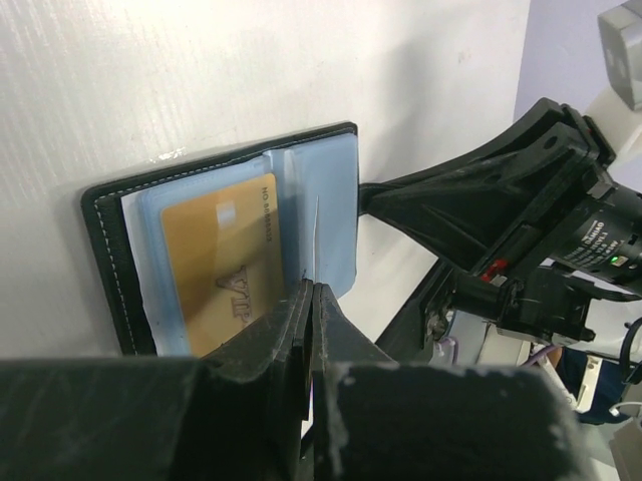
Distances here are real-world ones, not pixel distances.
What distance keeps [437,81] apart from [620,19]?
0.161m

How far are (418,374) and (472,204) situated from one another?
0.690 ft

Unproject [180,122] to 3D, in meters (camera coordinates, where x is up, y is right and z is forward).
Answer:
(0.042, -0.050, 0.139)

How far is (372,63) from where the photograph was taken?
23.5 centimetres

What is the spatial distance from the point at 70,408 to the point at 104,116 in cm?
11.0

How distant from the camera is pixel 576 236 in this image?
20.6cm

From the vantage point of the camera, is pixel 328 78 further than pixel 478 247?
No

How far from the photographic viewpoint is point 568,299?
0.402 m

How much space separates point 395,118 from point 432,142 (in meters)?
0.084

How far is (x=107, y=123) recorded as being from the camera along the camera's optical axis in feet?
0.389

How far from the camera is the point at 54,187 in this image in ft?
0.363

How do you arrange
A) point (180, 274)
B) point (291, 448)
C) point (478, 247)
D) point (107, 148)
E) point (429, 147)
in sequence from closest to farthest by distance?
point (291, 448)
point (107, 148)
point (180, 274)
point (478, 247)
point (429, 147)

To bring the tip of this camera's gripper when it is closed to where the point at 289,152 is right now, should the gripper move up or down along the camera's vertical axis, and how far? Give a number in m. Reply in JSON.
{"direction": "up", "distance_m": 0.056}

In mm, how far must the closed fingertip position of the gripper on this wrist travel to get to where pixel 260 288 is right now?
41

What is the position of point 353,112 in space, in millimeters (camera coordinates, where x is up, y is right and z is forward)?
(75, 19, 231)

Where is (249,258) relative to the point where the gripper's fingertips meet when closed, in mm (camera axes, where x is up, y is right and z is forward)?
(8, -27, 22)

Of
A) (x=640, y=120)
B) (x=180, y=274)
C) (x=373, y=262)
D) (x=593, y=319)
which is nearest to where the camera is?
(x=180, y=274)

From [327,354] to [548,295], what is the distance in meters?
0.412

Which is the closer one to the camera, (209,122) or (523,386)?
(523,386)

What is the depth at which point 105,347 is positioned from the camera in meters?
0.135

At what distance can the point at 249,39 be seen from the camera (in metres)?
0.155

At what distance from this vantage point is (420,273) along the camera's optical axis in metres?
0.401

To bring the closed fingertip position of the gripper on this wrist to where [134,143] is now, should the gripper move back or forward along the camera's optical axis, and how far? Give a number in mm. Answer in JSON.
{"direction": "back", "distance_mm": 23}

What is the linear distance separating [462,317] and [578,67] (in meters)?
0.408

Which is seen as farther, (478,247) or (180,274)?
(478,247)

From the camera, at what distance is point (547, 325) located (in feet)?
1.313

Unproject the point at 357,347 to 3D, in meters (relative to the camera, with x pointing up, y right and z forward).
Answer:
(-0.023, 0.008, 0.082)
